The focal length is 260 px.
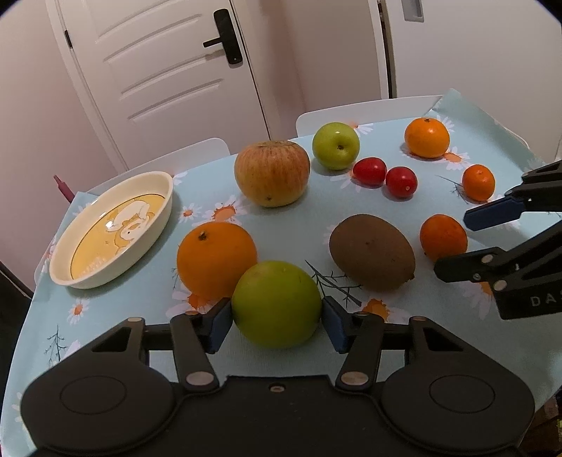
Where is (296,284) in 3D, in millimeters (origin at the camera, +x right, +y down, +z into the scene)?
(10, 21, 136)

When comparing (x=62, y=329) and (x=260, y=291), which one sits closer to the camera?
(x=260, y=291)

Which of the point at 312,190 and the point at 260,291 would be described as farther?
the point at 312,190

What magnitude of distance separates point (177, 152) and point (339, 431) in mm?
390

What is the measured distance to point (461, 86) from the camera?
1.253ft

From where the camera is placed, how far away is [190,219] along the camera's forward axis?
28.4 cm

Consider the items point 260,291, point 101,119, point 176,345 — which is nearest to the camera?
point 176,345

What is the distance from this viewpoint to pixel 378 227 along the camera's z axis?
165 millimetres

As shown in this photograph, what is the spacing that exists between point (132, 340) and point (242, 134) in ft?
4.120

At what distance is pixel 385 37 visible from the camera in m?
0.326

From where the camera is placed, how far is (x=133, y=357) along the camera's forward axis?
67 millimetres

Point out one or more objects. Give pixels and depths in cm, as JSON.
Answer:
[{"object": "big streaked apple", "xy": [272, 172], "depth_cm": 22.0}, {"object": "round green fruit", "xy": [277, 304], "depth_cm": 13.0}, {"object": "large orange", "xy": [216, 262], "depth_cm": 16.9}, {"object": "kiwi", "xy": [372, 251], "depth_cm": 15.5}, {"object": "small tangerine", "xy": [477, 182], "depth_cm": 19.2}, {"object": "cream oval dish", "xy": [151, 241], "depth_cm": 24.5}]

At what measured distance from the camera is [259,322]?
0.131 metres

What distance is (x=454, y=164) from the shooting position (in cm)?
25.4

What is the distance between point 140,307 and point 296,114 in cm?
119.2

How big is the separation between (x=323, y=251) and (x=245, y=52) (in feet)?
3.657

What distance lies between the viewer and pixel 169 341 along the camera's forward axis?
0.315ft

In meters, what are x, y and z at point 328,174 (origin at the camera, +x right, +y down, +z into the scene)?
(0.057, -0.077, 0.286)
